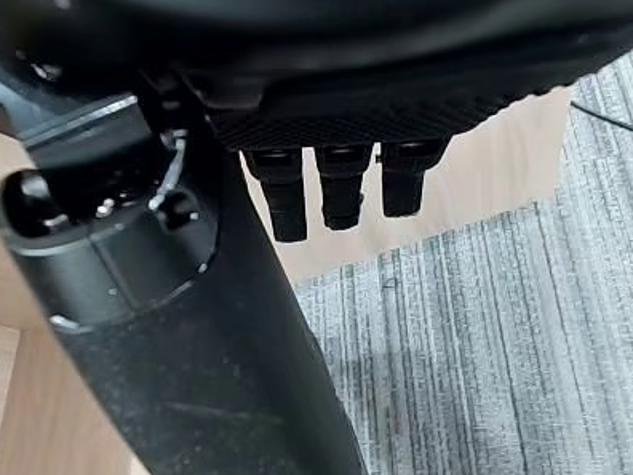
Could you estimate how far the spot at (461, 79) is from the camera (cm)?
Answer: Around 5.5 centimetres.
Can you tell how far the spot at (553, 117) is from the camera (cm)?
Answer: Around 43.4 centimetres.
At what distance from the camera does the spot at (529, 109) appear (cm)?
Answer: Around 41.4 centimetres.
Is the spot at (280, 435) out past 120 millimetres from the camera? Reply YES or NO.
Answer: NO.
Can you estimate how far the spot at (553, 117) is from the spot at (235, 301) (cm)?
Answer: Around 44.2 centimetres.
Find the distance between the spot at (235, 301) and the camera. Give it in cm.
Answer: Around 5.9 centimetres.
